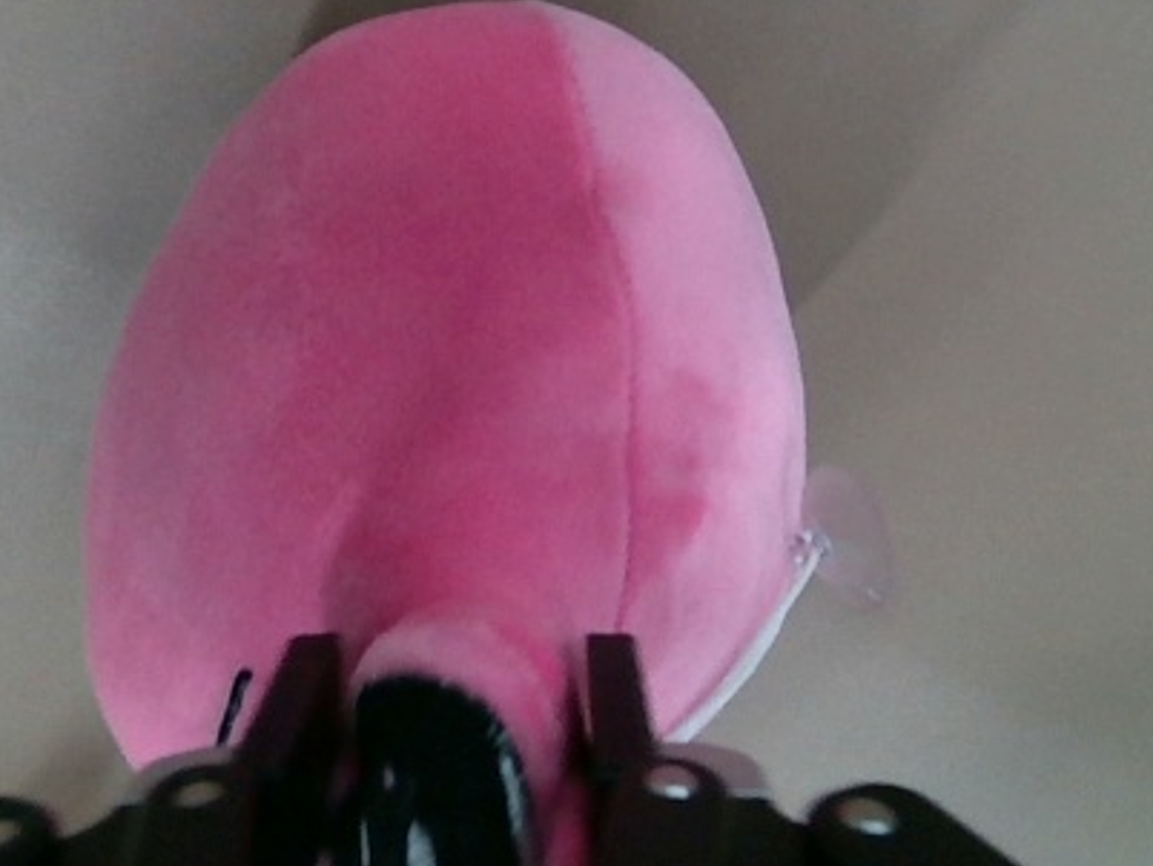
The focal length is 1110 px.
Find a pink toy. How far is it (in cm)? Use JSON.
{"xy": [454, 405], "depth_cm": 15.8}
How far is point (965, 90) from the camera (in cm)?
28.4
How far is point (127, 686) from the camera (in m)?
0.172
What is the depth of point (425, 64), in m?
0.179
